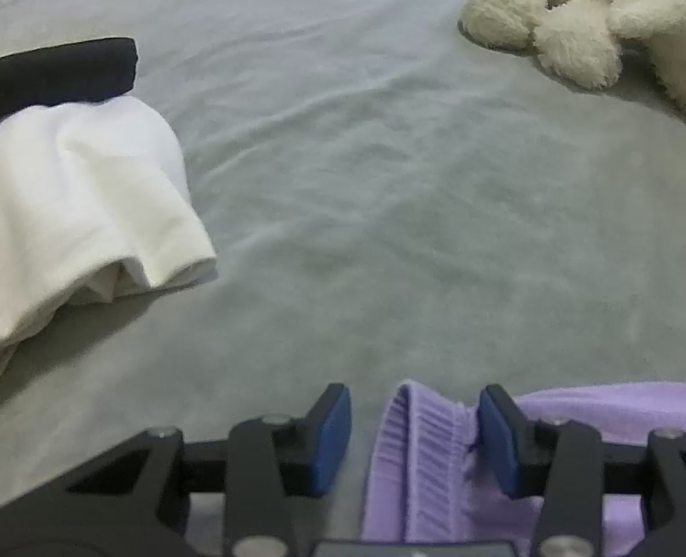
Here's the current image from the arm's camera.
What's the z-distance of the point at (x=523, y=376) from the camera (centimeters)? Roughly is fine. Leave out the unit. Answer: 17
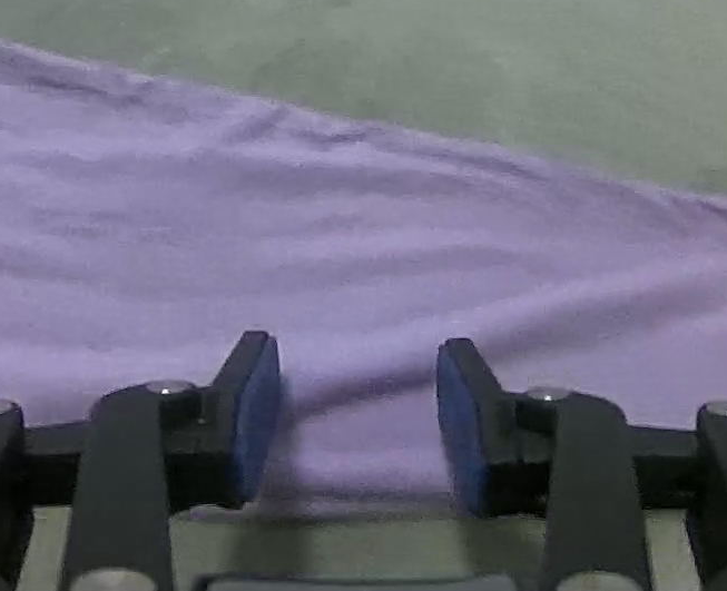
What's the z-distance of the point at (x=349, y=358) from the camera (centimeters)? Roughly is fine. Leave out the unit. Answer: 17
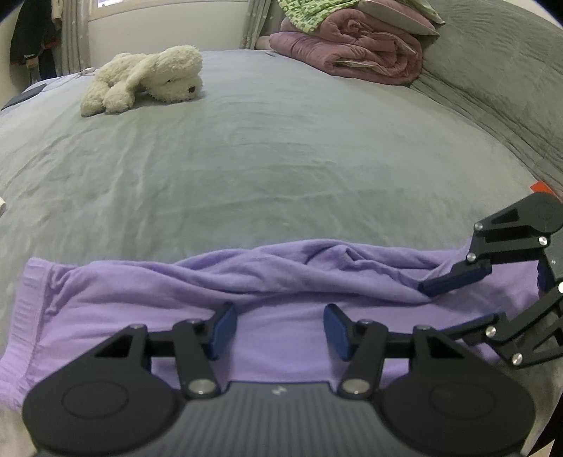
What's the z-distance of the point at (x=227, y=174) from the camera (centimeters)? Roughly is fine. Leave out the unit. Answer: 26
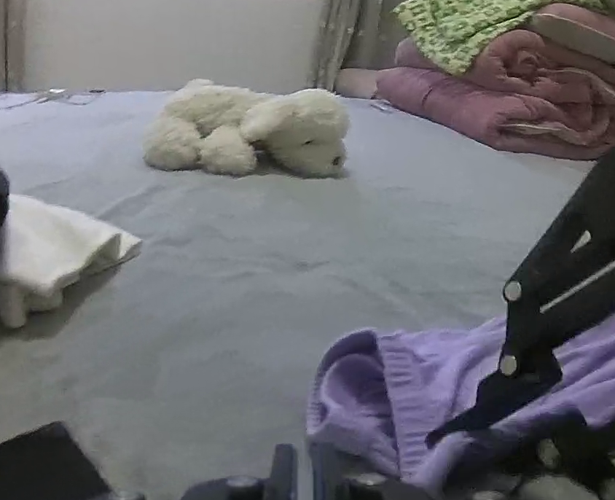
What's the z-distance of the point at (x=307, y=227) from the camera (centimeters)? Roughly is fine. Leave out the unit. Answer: 53
